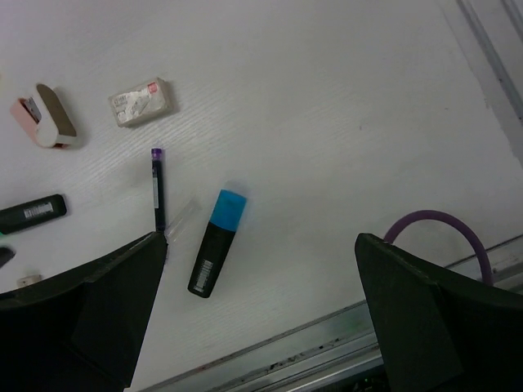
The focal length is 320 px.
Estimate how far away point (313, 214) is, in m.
0.29
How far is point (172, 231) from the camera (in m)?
0.32
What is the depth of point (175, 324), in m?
0.32
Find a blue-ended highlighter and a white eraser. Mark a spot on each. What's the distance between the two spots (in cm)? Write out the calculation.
Blue-ended highlighter: at (224, 220), depth ≈ 29.3 cm
White eraser: at (145, 101), depth ≈ 29.8 cm
Offset across the image ≈ 13.3 cm
Depth offset = 29.8 − 29.3 = 0.5 cm
Total distance = √(offset across the image² + depth offset²) = √(13.3² + 0.5²) = 13.3 cm
